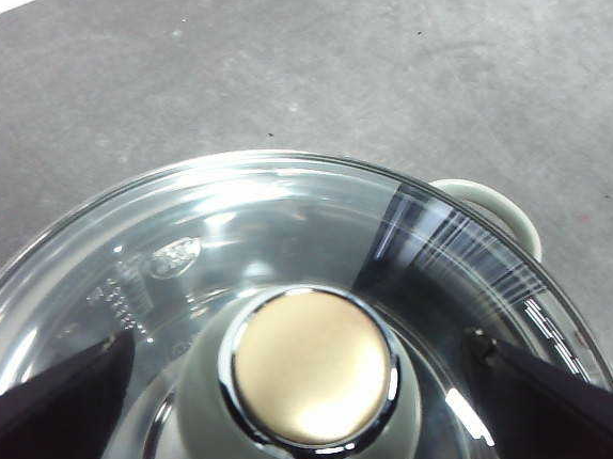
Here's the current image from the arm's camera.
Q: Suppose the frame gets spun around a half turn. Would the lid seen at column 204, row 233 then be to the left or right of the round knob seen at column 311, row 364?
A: right
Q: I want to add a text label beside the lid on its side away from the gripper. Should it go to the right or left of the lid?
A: left
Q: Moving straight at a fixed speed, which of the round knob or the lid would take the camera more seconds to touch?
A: the lid
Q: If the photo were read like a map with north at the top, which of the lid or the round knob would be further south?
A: the round knob
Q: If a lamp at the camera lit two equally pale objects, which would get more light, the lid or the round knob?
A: the round knob
